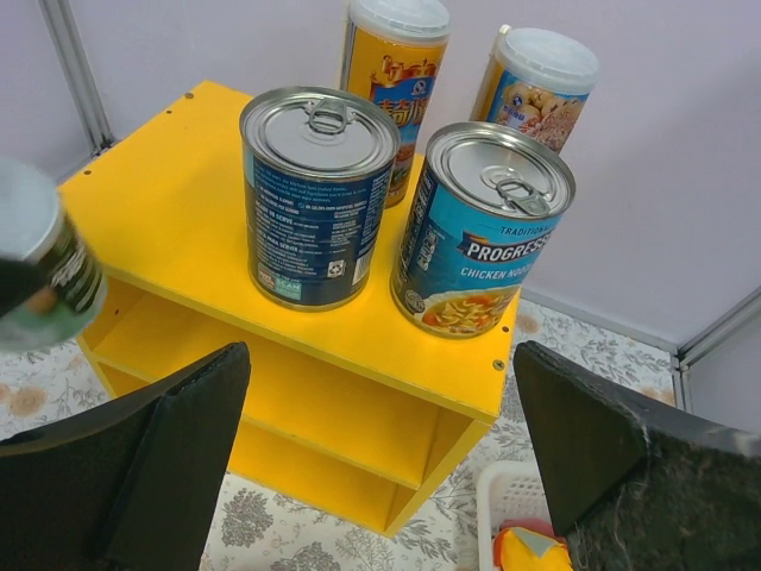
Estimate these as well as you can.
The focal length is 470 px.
[INFO] L/R offset from the fingertips to the small can at (495, 190): 6 cm right
[INFO] forward TCP travel left to the small can at (495, 190): 12 cm
[INFO] the tall picture-labelled can at (540, 77) from gripper fingertips: 21 cm
